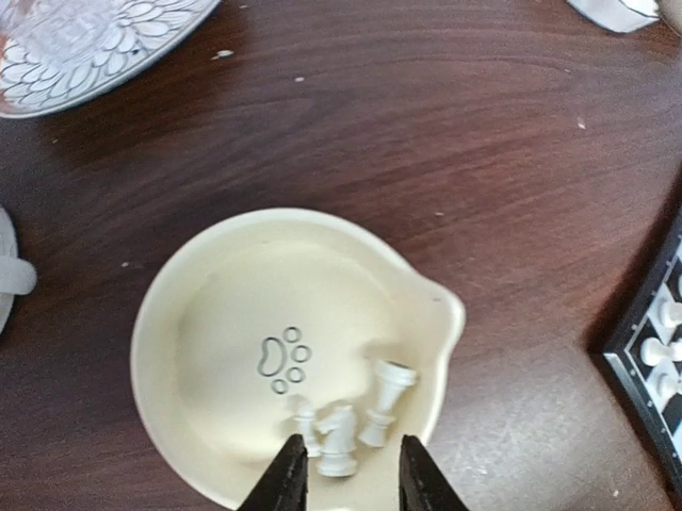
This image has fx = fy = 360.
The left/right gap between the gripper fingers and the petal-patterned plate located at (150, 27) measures 13.8 centimetres to the left.
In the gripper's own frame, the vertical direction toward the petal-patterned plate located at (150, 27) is up.
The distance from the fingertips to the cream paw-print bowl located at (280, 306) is 8.2 centimetres.
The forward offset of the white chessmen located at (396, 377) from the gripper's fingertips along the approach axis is 5.2 centimetres.
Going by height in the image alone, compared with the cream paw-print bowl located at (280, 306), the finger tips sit lower.
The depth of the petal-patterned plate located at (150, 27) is 18.0 centimetres.
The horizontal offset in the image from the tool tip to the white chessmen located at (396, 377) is 1.8 centimetres to the right.
